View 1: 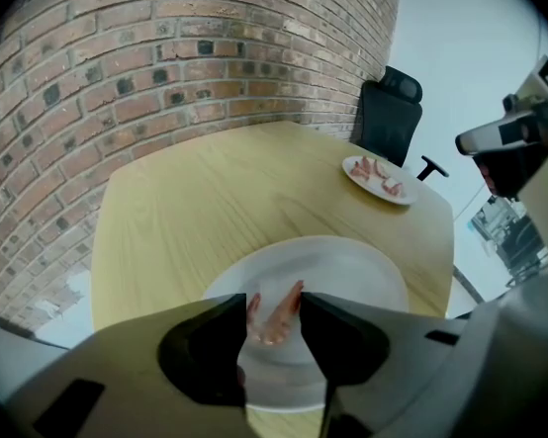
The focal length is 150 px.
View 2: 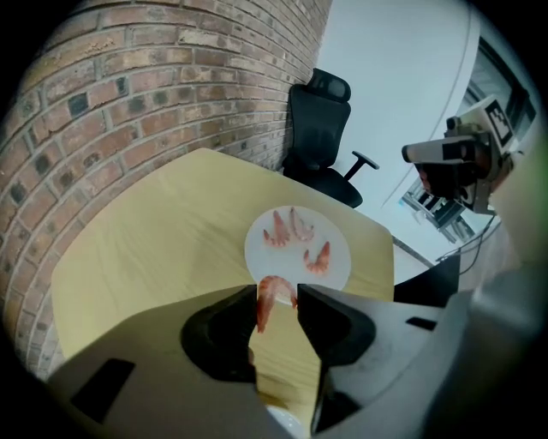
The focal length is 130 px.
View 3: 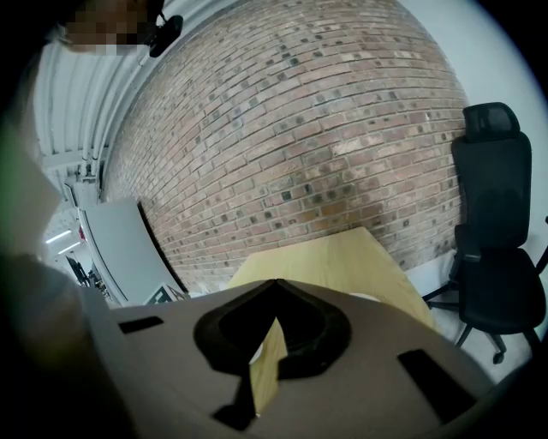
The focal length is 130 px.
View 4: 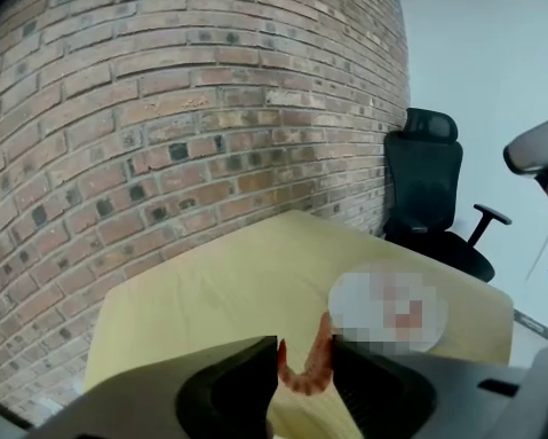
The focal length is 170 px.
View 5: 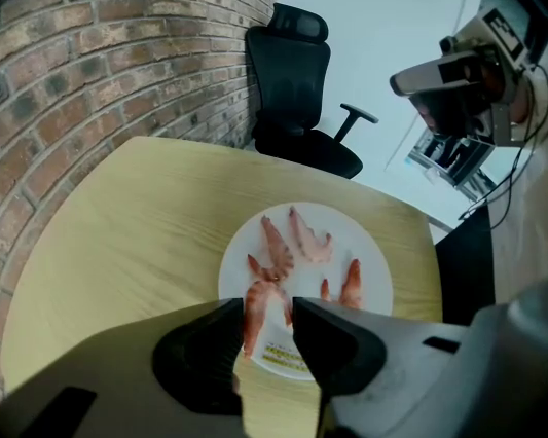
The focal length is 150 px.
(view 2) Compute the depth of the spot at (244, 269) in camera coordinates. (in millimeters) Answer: Its depth is about 159 millimetres.
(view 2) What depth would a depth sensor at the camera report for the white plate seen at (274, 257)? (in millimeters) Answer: 171 millimetres.
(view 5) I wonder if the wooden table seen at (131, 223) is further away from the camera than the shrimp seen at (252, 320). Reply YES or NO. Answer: YES
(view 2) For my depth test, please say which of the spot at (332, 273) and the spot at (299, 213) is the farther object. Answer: The spot at (299, 213) is further.
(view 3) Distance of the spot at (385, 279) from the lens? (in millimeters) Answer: Around 239 millimetres.
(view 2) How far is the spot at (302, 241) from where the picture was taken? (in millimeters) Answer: 189 millimetres or so.
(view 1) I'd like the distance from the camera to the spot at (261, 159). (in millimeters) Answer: It's about 278 millimetres away.
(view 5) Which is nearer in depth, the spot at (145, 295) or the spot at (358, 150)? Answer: Closer: the spot at (145, 295)
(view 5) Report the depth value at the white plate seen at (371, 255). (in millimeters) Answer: Looks like 138 millimetres.
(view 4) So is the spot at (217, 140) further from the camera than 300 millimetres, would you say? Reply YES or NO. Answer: YES
